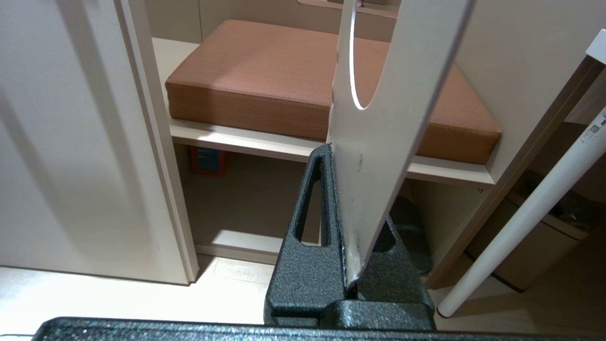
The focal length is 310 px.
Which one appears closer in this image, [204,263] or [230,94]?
[230,94]

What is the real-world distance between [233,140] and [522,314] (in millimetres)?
949

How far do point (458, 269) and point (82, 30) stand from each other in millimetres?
1018

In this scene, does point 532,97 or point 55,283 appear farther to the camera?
point 55,283

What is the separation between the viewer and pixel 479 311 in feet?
2.853

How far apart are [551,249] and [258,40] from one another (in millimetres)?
949

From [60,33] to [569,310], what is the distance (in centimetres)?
136.5

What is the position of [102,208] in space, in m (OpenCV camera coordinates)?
(-0.411, 0.071, 0.624)

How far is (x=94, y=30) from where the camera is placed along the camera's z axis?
0.397 meters

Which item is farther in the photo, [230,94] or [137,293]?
[137,293]

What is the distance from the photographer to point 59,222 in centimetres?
66.2

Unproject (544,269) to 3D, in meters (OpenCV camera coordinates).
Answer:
(0.673, 0.267, 0.848)

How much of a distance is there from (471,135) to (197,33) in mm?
850

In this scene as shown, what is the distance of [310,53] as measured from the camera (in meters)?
0.775

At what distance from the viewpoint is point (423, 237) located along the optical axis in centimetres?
88.7

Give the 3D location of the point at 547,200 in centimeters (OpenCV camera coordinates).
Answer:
(43.1, 4.8, 53.6)

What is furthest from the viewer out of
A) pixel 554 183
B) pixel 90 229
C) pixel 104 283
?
pixel 104 283

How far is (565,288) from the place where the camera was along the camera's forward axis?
3.147 ft

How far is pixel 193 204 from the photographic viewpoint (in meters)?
0.943

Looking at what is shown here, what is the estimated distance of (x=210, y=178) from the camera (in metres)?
1.021

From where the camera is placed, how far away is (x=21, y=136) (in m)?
0.515

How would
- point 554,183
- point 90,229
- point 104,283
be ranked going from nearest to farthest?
point 554,183 < point 90,229 < point 104,283

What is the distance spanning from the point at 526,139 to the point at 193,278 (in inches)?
31.95
